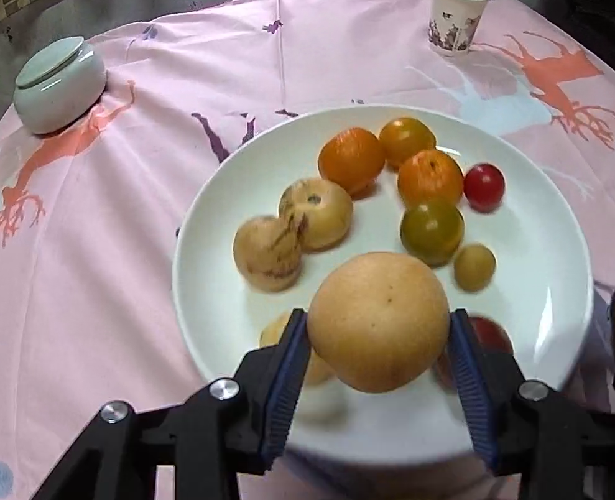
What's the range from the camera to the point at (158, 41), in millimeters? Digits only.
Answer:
487
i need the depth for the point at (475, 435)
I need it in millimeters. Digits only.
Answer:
78
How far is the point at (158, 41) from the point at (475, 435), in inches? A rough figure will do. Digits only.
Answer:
24
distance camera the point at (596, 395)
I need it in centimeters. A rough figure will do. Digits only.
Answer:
17
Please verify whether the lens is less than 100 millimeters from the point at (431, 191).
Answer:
no
